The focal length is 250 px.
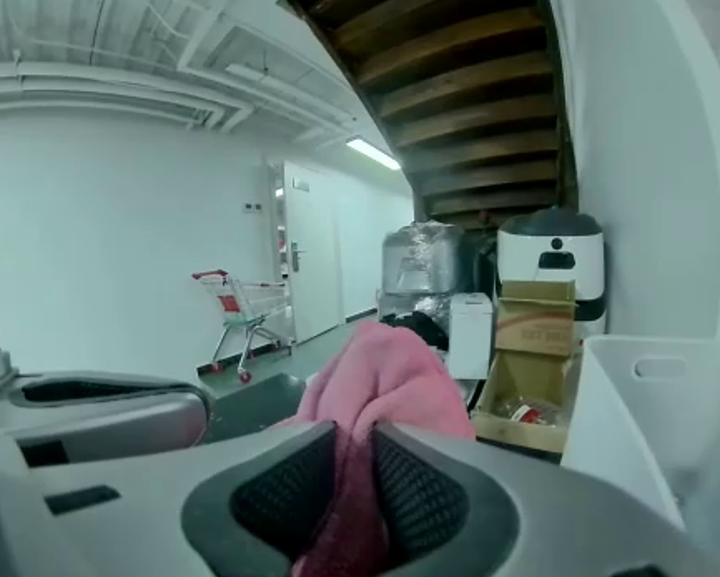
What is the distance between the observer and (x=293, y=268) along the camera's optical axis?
2622mm

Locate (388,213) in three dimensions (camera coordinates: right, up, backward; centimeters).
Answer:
(50.0, 133.3, -435.1)

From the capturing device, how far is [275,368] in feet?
6.961

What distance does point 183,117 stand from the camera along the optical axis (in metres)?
1.586

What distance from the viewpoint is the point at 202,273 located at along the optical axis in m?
1.815

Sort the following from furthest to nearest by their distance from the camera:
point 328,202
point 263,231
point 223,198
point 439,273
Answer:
point 328,202
point 263,231
point 223,198
point 439,273

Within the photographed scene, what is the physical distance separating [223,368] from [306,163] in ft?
8.051

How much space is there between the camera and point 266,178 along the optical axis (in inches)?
95.72

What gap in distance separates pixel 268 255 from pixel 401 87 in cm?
190.9

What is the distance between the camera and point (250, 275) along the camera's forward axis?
233.7cm

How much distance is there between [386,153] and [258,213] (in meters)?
1.808

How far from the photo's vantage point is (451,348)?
1.012 meters

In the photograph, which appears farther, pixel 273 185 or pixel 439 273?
pixel 273 185

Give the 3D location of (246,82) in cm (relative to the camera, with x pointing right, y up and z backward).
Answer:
(-83.3, 154.0, -147.6)

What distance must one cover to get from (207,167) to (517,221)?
2.427m

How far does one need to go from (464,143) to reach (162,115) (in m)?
2.364

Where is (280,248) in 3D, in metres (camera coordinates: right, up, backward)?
(-0.840, 0.425, -2.562)

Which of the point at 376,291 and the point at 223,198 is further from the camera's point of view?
the point at 376,291

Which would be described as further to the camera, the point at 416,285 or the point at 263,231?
the point at 263,231

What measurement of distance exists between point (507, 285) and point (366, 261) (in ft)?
9.458

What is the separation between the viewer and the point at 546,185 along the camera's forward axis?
172.2 cm

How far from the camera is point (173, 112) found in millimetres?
1534

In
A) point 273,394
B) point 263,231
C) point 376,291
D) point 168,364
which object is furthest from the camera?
point 376,291
